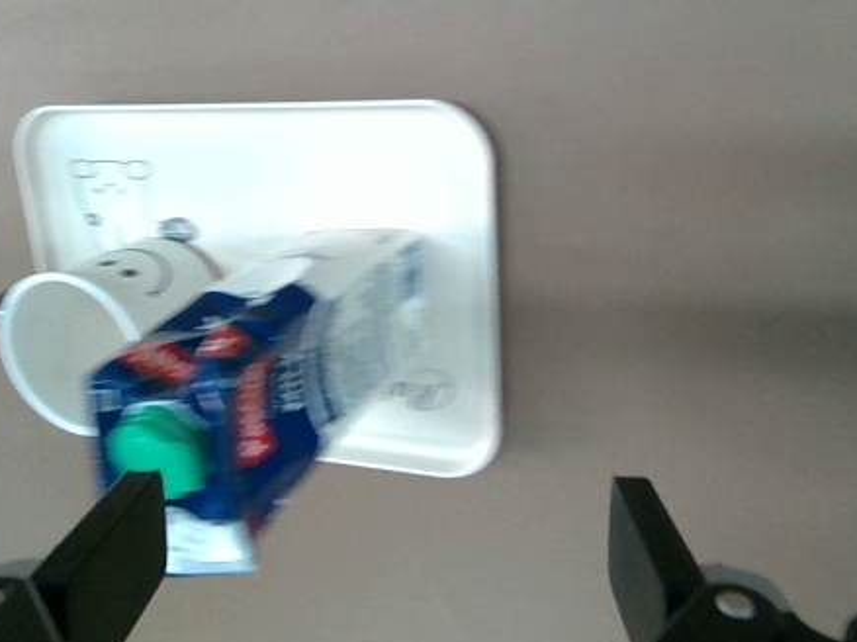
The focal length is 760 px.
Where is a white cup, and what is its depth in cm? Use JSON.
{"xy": [63, 323], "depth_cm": 45.2}
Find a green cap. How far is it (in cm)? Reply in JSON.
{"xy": [151, 441], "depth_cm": 25.1}
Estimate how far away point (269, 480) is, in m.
0.30
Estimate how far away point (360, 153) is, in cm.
41.9
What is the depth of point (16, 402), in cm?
55.8
